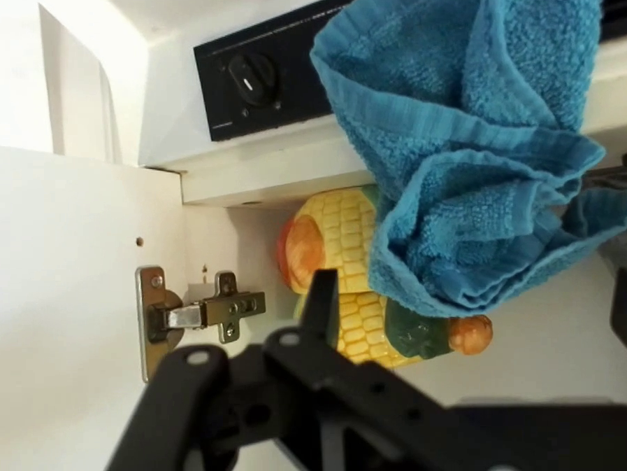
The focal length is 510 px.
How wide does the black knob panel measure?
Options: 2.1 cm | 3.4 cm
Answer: 2.1 cm
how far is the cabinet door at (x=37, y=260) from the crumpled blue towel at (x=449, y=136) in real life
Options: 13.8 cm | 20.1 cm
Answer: 20.1 cm
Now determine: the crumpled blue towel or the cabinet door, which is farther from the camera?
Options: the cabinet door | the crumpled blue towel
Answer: the cabinet door
